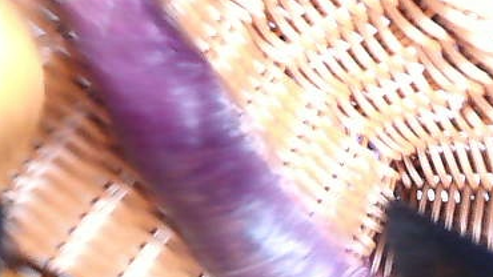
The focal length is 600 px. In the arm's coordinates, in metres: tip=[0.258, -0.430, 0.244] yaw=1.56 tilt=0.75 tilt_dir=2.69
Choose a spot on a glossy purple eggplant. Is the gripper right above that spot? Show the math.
Glossy purple eggplant: pixel (215, 176)
Going straight down, the gripper lands at: (144, 232)
Gap right in the picture ≈ 0.023 m
Gap up in the picture ≈ 0.018 m
Picture right, in the arm's axes = (cos(yaw), sin(yaw)) = (cos(1.56), sin(1.56)) = (0.011, 1.000)
Picture up, in the arm's axes = (-sin(yaw), cos(yaw)) = (-1.000, 0.011)
Move = gap right * picture right + gap up * picture up = 0.023 * (0.011, 1.000) + 0.018 * (-1.000, 0.011) = (-0.018, 0.023) m
New position = tip + move = (0.258, -0.430) + (-0.018, 0.023) = (0.240, -0.407) m
Length of the move = sqrt((-0.018)^2 + 0.023^2) = 0.029 m
Lined up (within 0.02 m)? 0.029 >= 0.02, so no
